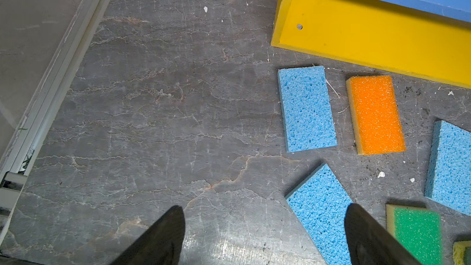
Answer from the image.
During a right-to-left gripper sweep in the camera's view, is the orange sponge near column 378, row 133 reached before or after the gripper's present spot? -> before
If the light blue sponge near column 457, row 149 were nudged slightly leftward in the image, would it get farther sideways from the orange sponge near column 378, row 133? -> no
Suppose two grippers wait at opposite side edges of the image. Which one, left or right, has the longer reach to the scourer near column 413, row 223? -> left
If the light blue sponge near column 457, row 149 were pushed sideways toward the image's nearest edge, would it go right or left? -> right
